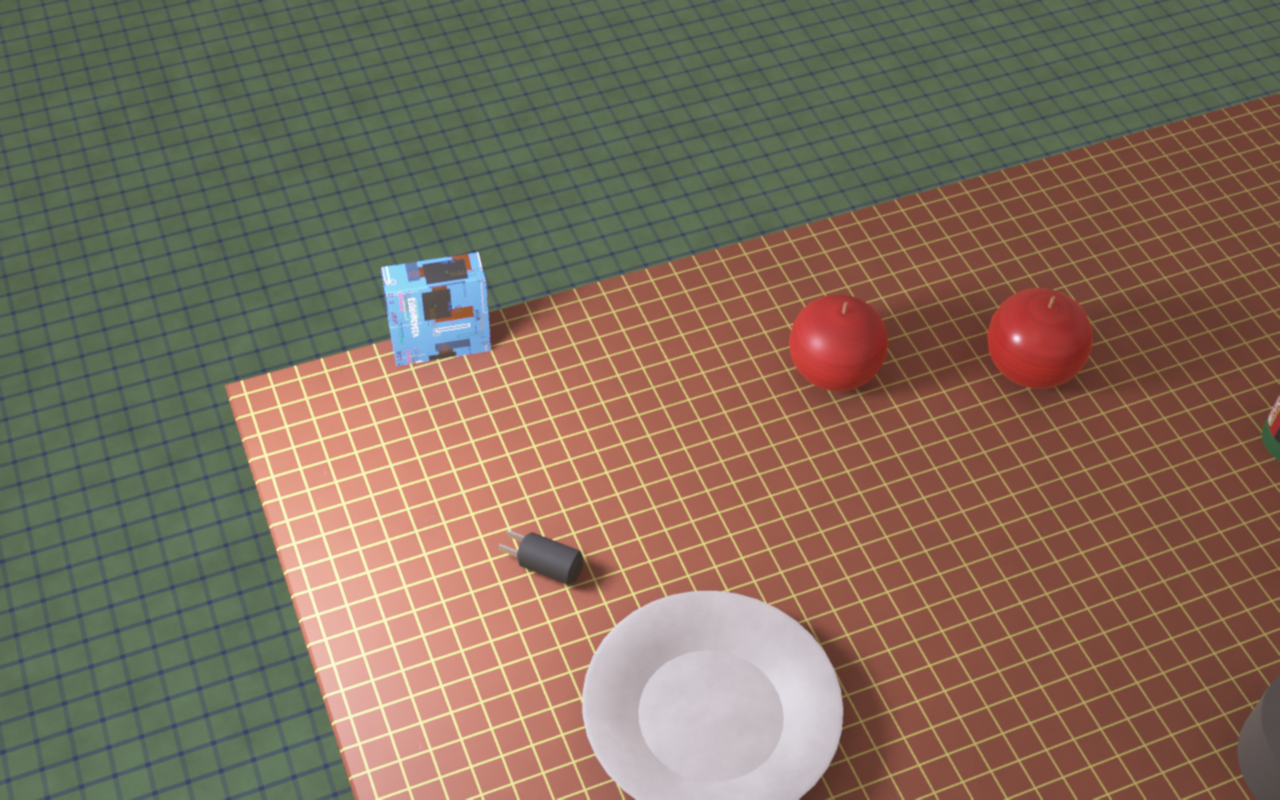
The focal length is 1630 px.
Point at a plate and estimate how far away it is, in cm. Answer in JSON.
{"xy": [712, 701], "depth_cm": 107.0}
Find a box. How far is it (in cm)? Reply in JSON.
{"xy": [437, 308], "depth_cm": 120.7}
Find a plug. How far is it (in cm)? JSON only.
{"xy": [546, 557], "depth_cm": 111.4}
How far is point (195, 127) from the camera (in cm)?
267.9
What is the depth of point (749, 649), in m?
1.091
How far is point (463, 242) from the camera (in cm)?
253.1
